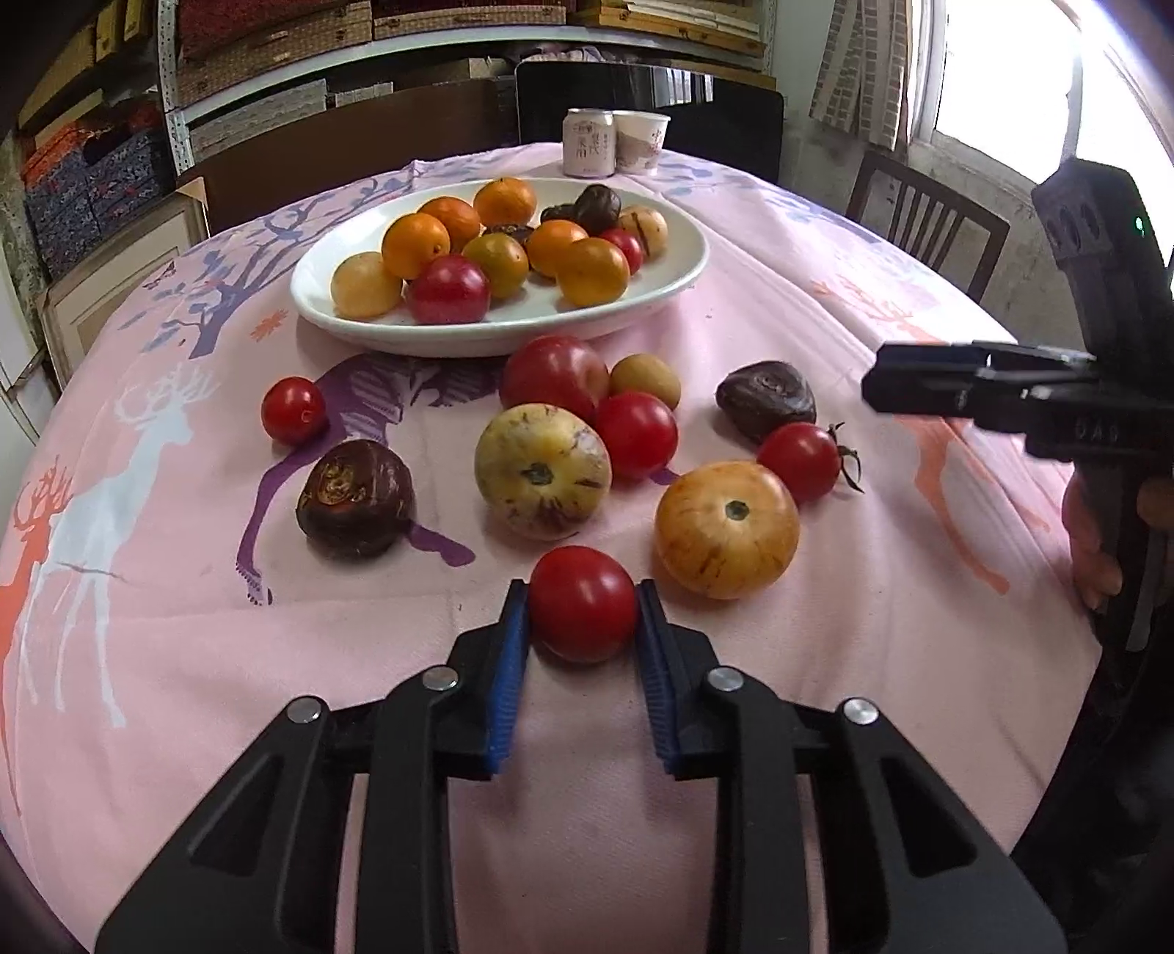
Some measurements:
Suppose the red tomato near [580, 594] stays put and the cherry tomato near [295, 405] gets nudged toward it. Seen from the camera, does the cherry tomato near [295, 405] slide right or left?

right

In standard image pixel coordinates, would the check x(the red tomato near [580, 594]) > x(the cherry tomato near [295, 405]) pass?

yes

